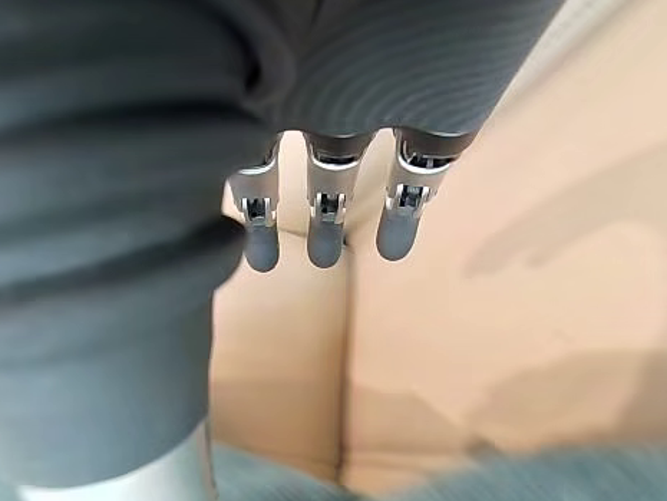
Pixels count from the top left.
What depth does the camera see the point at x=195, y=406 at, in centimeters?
The depth is 6.4 cm.
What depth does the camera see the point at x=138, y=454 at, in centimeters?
The depth is 5.8 cm.
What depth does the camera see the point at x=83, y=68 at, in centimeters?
The depth is 4.2 cm.
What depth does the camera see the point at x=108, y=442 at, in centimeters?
The depth is 5.5 cm.
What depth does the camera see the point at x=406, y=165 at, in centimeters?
The depth is 12.6 cm.
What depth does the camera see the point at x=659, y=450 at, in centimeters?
The depth is 11.2 cm.
